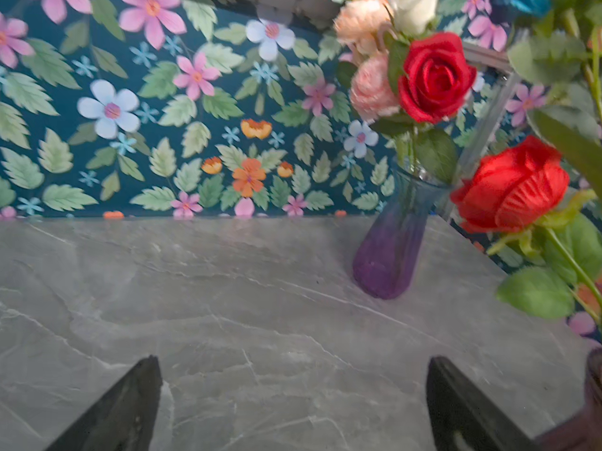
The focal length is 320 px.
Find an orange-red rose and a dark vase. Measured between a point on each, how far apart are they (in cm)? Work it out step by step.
Orange-red rose: at (518, 184), depth ≈ 20.6 cm
Dark vase: at (385, 259), depth ≈ 52.9 cm
Difference in the image plane ≈ 10.7 cm
Depth difference = 52.9 − 20.6 = 32.3 cm
Distance = √(difference in the image plane² + depth difference²) = √(10.7² + 32.3²) = 34.0 cm
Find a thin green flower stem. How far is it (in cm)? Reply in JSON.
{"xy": [587, 281], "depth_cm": 21.8}
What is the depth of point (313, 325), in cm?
47.6
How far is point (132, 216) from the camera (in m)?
0.621
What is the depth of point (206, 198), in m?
0.660
